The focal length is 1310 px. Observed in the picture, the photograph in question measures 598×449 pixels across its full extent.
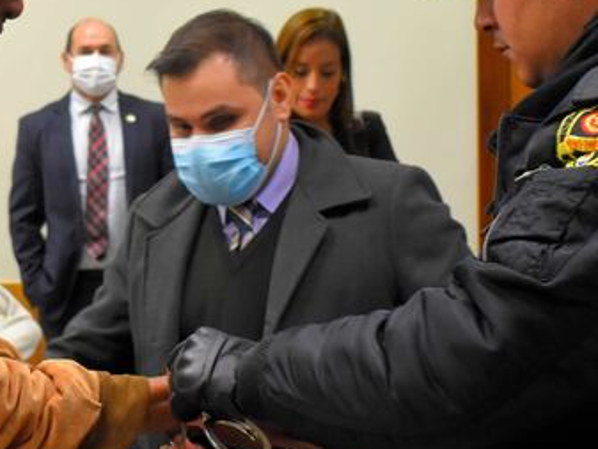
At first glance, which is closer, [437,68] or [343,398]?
[343,398]

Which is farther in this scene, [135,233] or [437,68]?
[437,68]

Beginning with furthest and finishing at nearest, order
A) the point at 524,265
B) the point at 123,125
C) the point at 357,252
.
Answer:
the point at 123,125
the point at 357,252
the point at 524,265

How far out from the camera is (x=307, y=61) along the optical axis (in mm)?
4464

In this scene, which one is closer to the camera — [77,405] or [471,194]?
[77,405]

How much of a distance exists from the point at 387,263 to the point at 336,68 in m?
2.37

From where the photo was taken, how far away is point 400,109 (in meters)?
5.50

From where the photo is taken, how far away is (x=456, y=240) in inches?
87.8

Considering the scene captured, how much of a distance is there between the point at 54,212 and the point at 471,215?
176cm

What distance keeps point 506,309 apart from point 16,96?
14.3ft

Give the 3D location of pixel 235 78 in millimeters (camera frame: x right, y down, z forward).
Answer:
(-116, -265, 2369)

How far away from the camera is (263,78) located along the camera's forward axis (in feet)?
7.89

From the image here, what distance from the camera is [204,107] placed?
236cm

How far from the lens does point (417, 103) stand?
5493mm

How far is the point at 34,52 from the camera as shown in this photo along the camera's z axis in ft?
17.8

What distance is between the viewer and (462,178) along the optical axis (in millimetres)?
5528

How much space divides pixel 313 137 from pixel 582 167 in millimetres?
1118

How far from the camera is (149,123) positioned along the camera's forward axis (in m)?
5.05

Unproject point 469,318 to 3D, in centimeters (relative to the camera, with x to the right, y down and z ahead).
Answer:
(18, 10, 138)

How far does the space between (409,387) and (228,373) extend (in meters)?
0.33

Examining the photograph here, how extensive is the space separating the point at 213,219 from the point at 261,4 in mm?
3212

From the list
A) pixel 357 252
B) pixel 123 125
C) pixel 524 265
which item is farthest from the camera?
pixel 123 125

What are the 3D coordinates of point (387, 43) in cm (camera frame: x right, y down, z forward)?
(37, -76, 546)
